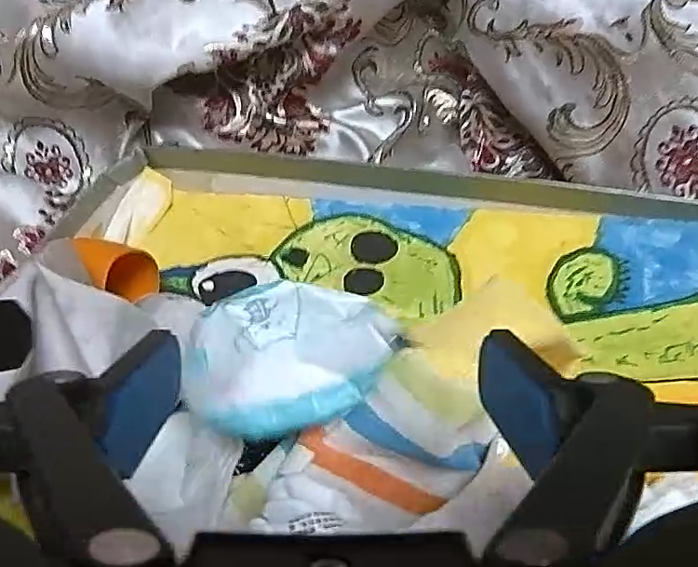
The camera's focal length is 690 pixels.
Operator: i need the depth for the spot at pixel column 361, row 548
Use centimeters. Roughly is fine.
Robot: Somewhere near 6 centimeters.
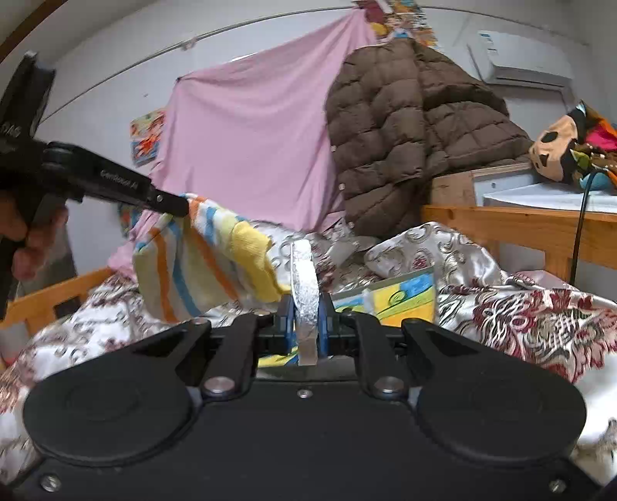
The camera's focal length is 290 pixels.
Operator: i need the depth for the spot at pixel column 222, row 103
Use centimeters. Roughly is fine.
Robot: Somewhere near 118 centimeters.
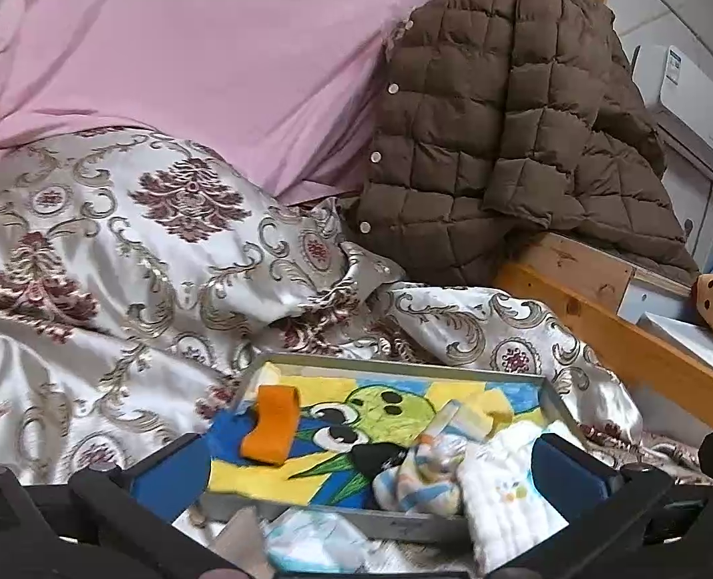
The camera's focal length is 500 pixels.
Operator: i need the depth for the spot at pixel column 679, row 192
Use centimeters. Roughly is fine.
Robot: Somewhere near 171 centimeters.
